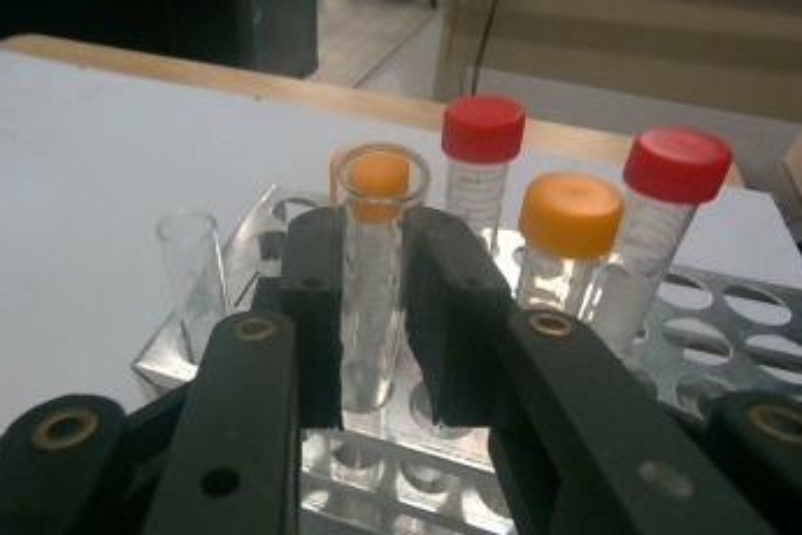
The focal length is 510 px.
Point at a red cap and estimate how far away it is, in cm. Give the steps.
Position in the image: (482, 117)
Opposite edges: (442, 129), (521, 129)
Size in pixels = 521 - 442 = 79 px
Actual size ≈ 2.0 cm
Distance from the camera = focal length · actual size / size in pixels = 510 · 2.0 / 79 = 12.9 cm
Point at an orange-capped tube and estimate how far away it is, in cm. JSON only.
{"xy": [570, 203], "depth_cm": 10.8}
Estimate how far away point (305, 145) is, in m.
0.391
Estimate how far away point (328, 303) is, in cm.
7.8
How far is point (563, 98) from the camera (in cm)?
205.6
